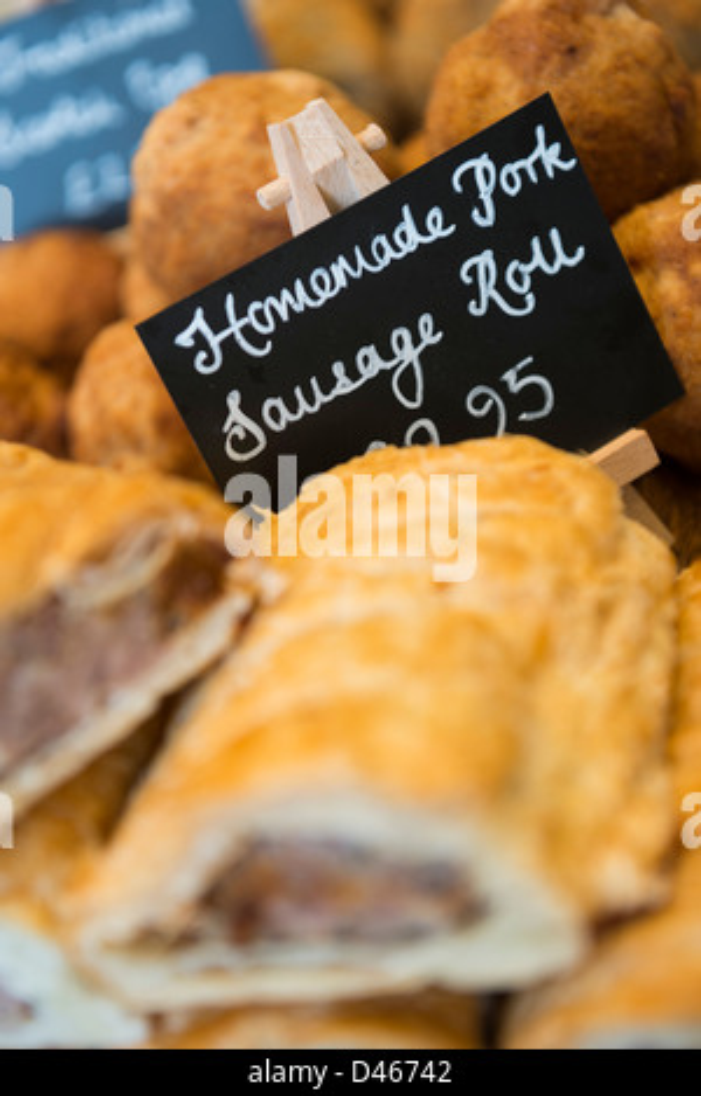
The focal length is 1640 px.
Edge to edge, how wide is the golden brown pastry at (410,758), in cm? It's about 7.7cm across.
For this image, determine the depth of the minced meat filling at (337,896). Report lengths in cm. Approximately 25.3cm.
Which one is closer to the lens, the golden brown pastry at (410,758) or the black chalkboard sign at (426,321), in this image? That would be the golden brown pastry.
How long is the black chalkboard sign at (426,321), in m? 0.097m.
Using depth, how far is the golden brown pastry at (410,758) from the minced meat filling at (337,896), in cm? That's roughly 2.8cm.
